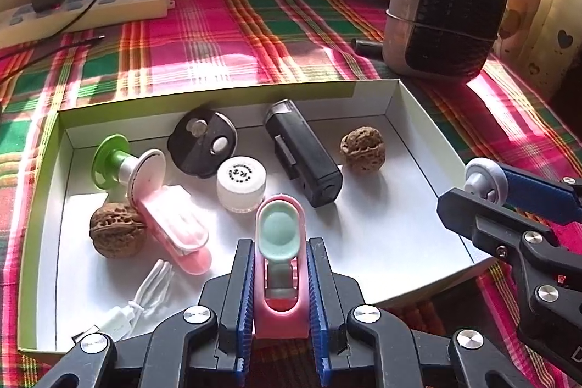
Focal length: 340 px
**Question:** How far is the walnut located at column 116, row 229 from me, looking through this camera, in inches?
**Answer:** 5.7 inches

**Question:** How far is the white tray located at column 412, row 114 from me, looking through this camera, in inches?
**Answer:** 8.8 inches

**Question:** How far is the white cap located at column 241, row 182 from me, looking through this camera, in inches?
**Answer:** 7.0 inches

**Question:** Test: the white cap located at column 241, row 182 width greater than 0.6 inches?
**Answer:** yes

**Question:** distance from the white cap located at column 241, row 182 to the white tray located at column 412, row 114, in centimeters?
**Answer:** 13.0 centimeters

